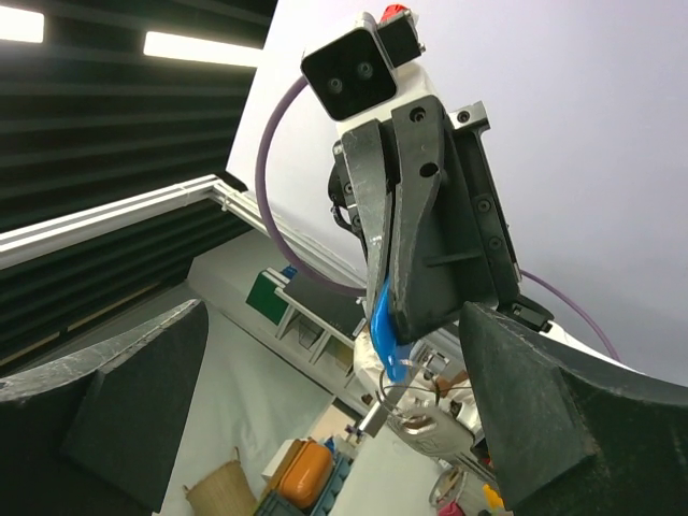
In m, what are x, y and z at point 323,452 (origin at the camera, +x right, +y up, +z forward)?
(-0.107, -1.116, 2.406)

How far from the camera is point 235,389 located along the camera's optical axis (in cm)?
293.2

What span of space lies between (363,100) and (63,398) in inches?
7.99

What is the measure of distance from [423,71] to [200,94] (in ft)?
9.171

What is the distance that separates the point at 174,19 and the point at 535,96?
2.094 m

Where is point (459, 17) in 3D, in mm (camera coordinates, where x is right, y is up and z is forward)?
(169, 343, 602)

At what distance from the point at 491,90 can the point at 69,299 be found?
10.519 feet

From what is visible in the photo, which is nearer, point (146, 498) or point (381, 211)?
point (146, 498)

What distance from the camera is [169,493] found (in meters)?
2.255

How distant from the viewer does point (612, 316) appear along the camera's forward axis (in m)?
0.666

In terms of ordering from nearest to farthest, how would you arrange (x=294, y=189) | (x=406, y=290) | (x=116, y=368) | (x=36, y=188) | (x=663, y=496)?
(x=663, y=496) < (x=116, y=368) < (x=406, y=290) < (x=294, y=189) < (x=36, y=188)

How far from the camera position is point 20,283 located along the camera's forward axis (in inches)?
99.14

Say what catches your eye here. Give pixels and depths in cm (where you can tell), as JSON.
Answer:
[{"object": "thin ring", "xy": [400, 388]}, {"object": "blue tag", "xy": [386, 320], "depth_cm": 12.8}, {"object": "silver key", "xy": [432, 423]}]

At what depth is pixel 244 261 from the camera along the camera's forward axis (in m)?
3.682

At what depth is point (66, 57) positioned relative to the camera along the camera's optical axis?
1.864 metres

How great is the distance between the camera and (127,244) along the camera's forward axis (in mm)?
3023

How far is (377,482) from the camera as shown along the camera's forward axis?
2.533 meters

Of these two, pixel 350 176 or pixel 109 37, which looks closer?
pixel 350 176
